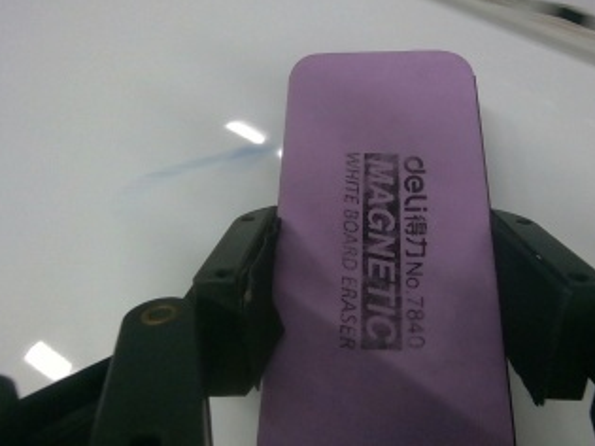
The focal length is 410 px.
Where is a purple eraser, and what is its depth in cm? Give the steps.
Position in the image: (386, 375)
Endpoints: (278, 248), (492, 248)
Size in the image = 492 - 278 = 214 px
Actual size: about 4.4 cm
Depth = focal length * actual size / size in the image = 410 * 4.4 / 214 = 8.4 cm
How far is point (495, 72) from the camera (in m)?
0.143
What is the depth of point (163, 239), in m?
0.127
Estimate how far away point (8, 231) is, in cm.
12.9
